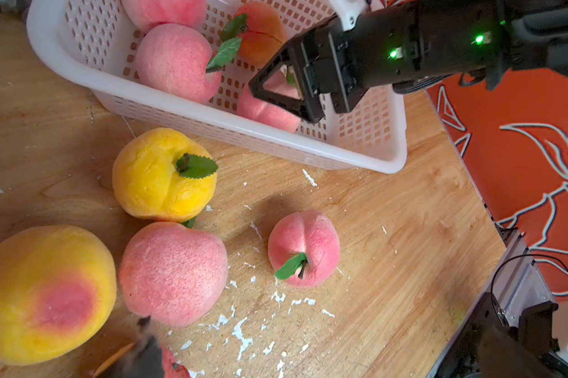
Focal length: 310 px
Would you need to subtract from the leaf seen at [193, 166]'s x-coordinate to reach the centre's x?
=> No
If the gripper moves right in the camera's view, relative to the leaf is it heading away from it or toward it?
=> Away from it
